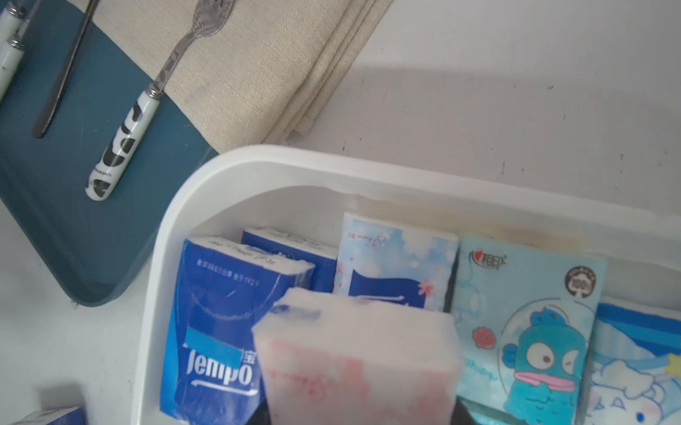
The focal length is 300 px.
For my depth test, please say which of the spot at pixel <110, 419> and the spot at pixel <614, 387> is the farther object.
The spot at pixel <110, 419>
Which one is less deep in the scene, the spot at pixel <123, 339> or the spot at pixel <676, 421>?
The spot at pixel <676, 421>
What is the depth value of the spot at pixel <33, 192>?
8.9 inches
